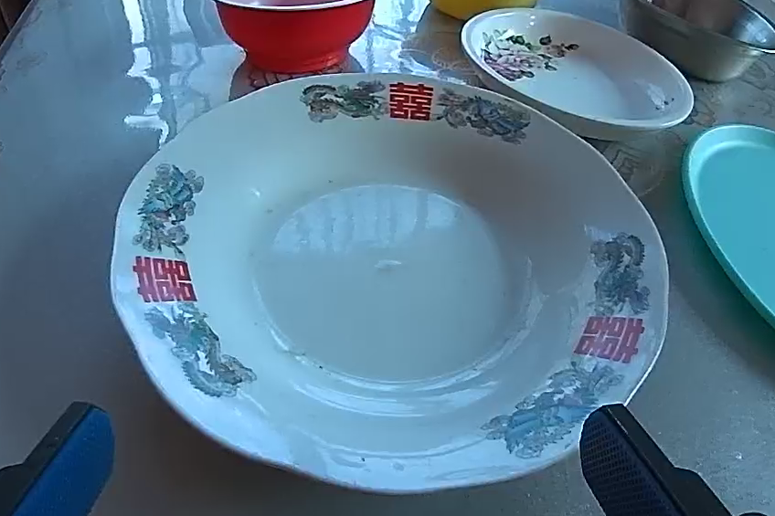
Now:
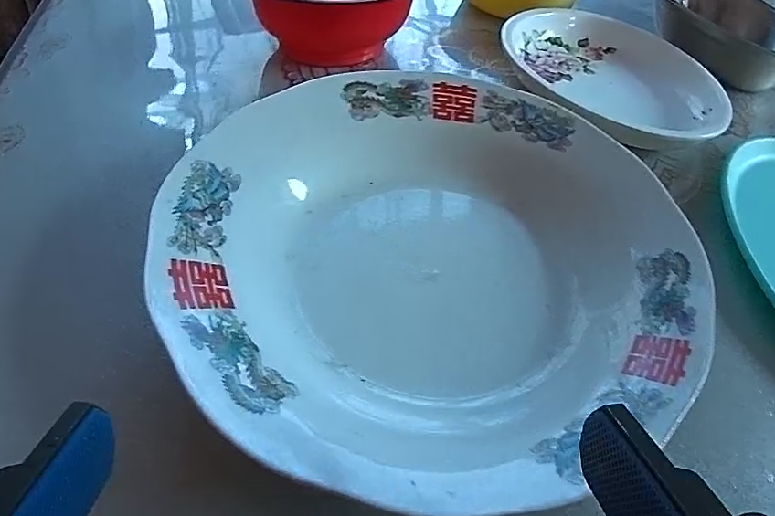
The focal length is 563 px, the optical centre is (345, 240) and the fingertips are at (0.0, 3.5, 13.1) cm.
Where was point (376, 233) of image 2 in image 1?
[335, 228]
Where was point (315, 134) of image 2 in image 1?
[276, 136]
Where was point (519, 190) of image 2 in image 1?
[475, 183]
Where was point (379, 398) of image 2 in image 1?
[337, 383]
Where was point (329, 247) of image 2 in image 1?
[289, 242]
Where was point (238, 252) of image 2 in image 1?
[201, 250]
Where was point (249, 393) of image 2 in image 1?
[208, 378]
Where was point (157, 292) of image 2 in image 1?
[122, 288]
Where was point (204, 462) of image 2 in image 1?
[173, 451]
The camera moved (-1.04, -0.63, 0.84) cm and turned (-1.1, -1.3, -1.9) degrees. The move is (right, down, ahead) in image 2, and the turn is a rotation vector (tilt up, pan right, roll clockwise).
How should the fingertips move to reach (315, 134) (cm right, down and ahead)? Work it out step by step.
Same point in image 1: (276, 136)
Lens distortion: small
Without the rotation = (276, 136) rotated by (1.1, 1.3, 1.9) degrees = (292, 123)
Disparity in x = 292 - 315 = -23 px
Pixels from centre = 292 - 345 = -53 px
Depth = (focal length * move right - pixels from centre * move ahead) / disparity = (563 * (-1.04) - (-53) * 0.84) / (-23) = (-585.52 - (-44.52)) / (-23) = -541 / (-23) = 23.5 cm
Right of the camera = (x - centre x) * depth / focal length = (315 - 345) * 23.5 / 563 = -1.3 cm
Down from the camera = (y - centre y) * depth / focal length = (134 - 240) * 23.5 / 563 = -4.4 cm
From the fingertips = (right, down, depth) - fingertips = (-1.3, -4.4, 23.5) - (0.0, 3.5, 13.1) = (-1.3, -7.9, 10.4) cm
Would the fingertips close on that exact spot? no
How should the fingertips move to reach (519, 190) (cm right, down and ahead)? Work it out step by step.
Same point in image 1: (475, 183)
Lens distortion: too large to triangulate
Estimated depth ≈ 23.4 cm
Right of the camera ≈ 7.5 cm
Down from the camera ≈ -2.1 cm
From the fingertips = (right, down, depth) - fingertips = (7.5, -2.1, 23.4) - (0.0, 3.5, 13.1) = (7.5, -5.6, 10.3) cm
Would the fingertips close on that exact spot? no
